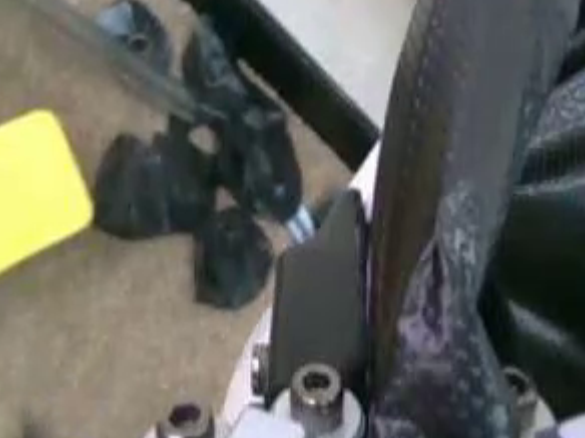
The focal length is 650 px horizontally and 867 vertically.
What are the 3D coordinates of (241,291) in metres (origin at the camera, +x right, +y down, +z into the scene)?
(-0.041, 0.045, 0.540)

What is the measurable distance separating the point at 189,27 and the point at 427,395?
0.496 meters

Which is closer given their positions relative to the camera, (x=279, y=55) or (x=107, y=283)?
(x=107, y=283)

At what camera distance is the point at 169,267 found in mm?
506

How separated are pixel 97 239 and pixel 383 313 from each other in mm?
411

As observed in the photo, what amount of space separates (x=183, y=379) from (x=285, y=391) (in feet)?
1.359

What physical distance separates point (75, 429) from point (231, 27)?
27.4 cm

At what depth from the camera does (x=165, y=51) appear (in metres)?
0.533

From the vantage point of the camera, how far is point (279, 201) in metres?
0.582

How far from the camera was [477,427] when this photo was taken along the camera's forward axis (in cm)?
8.3

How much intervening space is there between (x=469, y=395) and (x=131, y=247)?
0.431 meters

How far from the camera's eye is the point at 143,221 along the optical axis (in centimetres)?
49.7

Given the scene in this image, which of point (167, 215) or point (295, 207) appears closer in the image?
point (167, 215)

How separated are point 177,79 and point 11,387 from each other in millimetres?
218

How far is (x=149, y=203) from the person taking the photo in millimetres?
500

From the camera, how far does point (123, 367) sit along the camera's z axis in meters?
0.470

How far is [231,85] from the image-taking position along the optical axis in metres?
0.560

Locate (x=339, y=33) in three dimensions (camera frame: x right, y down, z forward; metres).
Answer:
(0.040, -0.114, 0.530)

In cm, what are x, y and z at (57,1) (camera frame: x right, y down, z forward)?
(-16.3, -11.4, 45.9)

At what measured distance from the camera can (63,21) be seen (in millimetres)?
464
